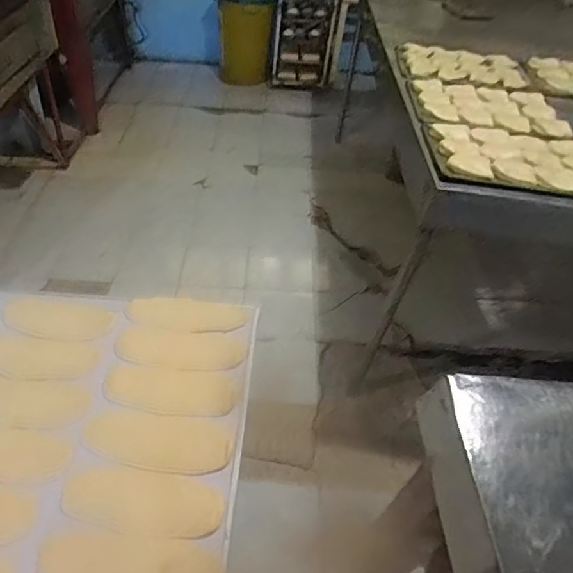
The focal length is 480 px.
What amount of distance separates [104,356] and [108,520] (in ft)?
0.967

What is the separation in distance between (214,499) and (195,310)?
37.3 centimetres

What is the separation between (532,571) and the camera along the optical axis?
631 millimetres

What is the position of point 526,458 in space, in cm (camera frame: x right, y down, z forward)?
(35.4, 26.5, 75.4)

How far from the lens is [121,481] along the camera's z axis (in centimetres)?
63.9

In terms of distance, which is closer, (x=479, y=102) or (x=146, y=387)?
(x=146, y=387)

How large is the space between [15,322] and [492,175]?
1128 millimetres

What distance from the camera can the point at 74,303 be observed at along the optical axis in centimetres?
89.9

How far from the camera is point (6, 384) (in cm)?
72.0

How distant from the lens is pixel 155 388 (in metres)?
0.766

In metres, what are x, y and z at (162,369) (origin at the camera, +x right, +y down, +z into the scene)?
(-0.216, 0.145, 0.799)

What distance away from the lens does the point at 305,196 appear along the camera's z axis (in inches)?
111.38

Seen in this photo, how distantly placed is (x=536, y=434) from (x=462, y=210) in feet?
2.673

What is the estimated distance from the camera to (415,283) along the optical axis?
2079 millimetres

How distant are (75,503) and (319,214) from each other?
2331 millimetres

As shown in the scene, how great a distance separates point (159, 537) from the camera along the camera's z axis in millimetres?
591

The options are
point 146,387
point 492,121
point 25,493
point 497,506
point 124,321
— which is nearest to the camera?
point 25,493

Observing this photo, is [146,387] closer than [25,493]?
No

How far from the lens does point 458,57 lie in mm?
2012

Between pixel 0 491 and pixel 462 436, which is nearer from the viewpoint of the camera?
pixel 0 491

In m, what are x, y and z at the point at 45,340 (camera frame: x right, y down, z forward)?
(-0.438, 0.098, 0.808)

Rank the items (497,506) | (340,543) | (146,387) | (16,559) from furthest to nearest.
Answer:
1. (340,543)
2. (146,387)
3. (497,506)
4. (16,559)

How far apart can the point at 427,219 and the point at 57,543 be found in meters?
1.482
